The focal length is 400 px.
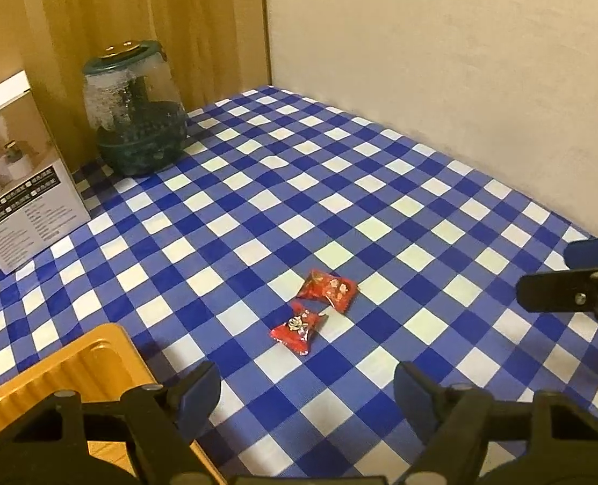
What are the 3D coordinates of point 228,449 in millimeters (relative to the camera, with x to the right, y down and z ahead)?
(-51, 144, 250)

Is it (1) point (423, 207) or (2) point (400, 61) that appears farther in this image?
(2) point (400, 61)

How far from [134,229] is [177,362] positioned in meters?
0.187

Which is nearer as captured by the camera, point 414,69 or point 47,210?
point 47,210

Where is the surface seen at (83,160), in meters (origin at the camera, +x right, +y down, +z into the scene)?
(-0.325, -0.128, 0.534)

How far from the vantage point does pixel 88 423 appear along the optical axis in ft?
0.265

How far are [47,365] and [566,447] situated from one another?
0.295 meters

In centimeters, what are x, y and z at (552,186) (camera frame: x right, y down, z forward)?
(29.8, -7.1, 40.3)

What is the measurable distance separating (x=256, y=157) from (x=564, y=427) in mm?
487

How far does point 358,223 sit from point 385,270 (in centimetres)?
7.0

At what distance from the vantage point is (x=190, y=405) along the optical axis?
0.104 metres

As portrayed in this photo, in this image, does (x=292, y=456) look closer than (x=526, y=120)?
Yes

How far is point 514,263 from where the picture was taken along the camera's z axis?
0.359 metres

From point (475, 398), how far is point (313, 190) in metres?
0.385

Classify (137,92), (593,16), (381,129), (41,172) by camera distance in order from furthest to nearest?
(381,129), (137,92), (41,172), (593,16)

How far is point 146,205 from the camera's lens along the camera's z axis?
457 millimetres

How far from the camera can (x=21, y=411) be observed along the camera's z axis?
22.0 centimetres

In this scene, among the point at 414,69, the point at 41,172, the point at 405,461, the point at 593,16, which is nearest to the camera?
the point at 405,461

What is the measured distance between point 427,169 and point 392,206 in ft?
0.304

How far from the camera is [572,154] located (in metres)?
0.362

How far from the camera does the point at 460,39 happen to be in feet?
1.321

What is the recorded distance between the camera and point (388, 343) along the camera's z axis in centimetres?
30.6

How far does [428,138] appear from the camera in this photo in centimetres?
51.9
